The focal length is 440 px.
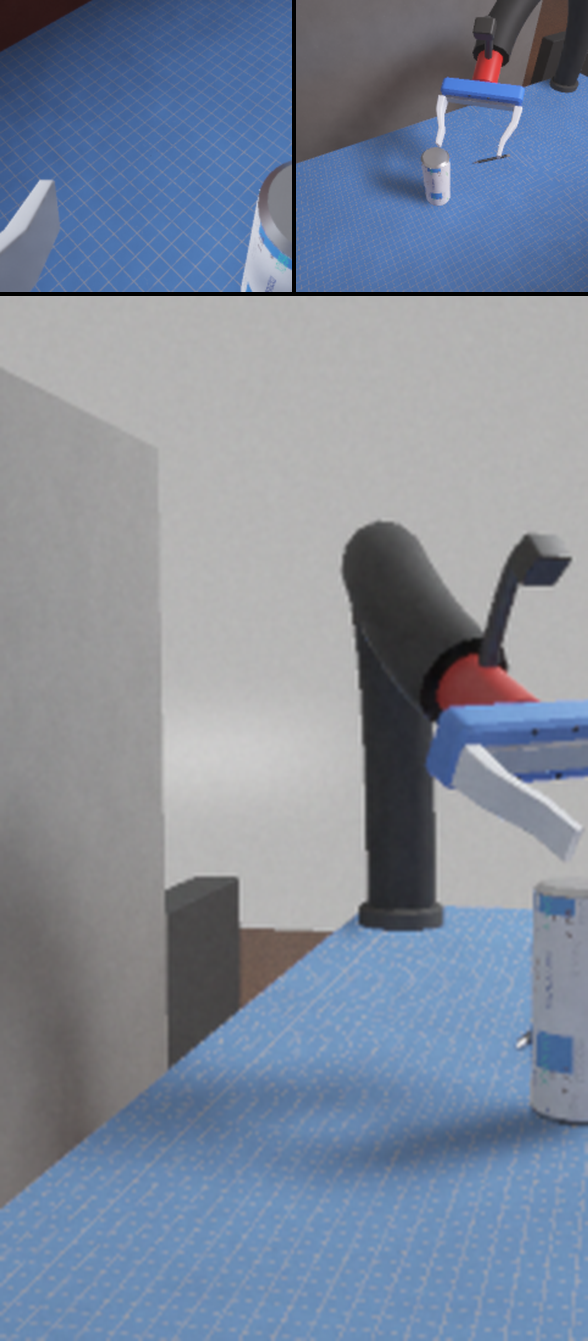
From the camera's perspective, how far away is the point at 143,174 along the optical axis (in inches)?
14.45

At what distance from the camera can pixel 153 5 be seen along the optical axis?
48.9 cm

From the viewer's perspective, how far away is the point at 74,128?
0.40 m

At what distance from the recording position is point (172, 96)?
410mm
